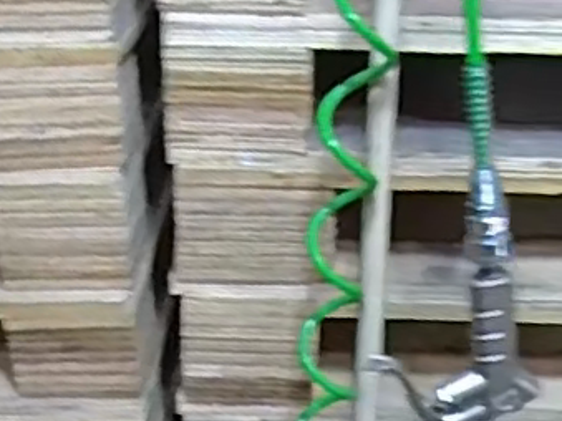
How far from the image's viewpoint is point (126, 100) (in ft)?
2.848

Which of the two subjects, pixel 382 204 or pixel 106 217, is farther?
pixel 106 217

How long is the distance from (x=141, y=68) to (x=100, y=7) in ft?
0.421

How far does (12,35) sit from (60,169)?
0.122m

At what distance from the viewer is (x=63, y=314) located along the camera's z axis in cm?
90.1

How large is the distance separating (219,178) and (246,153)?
0.032 m

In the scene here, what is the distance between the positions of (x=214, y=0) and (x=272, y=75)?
0.077m

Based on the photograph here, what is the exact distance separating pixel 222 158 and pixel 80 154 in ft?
0.443

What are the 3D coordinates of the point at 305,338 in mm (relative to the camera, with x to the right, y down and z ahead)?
(21, 107, 805)

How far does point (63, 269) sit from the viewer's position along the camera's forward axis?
0.882m

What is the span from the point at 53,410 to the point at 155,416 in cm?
11.0

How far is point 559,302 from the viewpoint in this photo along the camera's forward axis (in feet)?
2.817

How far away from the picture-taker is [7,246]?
2.864 ft

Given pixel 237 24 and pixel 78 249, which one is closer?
pixel 237 24

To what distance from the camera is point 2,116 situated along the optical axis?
0.822 meters

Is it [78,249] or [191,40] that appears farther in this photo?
[78,249]

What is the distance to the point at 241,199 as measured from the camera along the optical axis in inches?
32.71

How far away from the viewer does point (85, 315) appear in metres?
0.902

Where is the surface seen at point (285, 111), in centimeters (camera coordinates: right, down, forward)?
(0.4, -8.3, 81.1)

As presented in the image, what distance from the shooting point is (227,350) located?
86.6 cm

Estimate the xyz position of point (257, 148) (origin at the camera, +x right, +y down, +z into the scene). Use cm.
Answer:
(-2.0, -5.3, 81.7)
